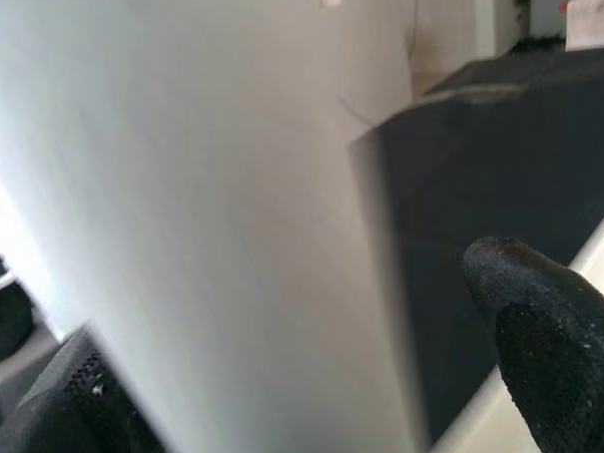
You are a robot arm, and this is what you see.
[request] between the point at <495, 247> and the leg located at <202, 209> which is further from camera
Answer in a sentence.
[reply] The point at <495, 247> sits farther back.
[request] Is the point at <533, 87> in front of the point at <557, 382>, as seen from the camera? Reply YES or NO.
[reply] NO
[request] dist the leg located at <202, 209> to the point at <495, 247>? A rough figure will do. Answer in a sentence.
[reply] I get 62 millimeters.
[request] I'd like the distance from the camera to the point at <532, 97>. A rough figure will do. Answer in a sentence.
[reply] Its depth is about 865 millimeters.
